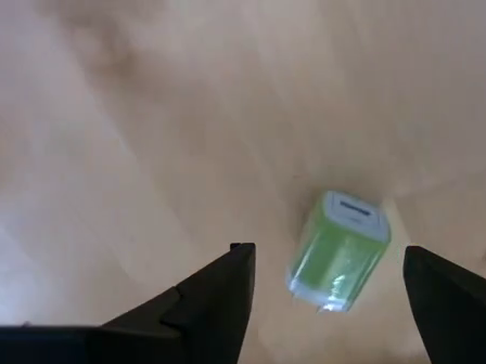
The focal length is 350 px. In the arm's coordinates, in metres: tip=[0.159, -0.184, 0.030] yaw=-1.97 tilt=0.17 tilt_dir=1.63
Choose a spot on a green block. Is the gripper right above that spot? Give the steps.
Green block: at (339, 251)
Going straight down, the gripper lands at: (331, 237)
Gap right in the image: about 0.003 m
Gap up in the image: about -0.006 m
Image right, in the arm's axes = (cos(yaw), sin(yaw)) = (cos(-1.97), sin(-1.97)) = (-0.389, -0.921)
Image up, in the arm's axes = (-sin(yaw), cos(yaw)) = (0.921, -0.389)
Move = gap right * image right + gap up * image up = 0.003 * (-0.389, -0.921) + (-0.006) * (0.921, -0.389) = (-0.007, 0.000) m
New position = tip + move = (0.159, -0.184) + (-0.007, 0.000) = (0.152, -0.184) m
Length of the move = sqrt((-0.007)^2 + 0.000^2) = 0.007 m
Lined up (within 0.02 m)? 0.007 < 0.02, so yes
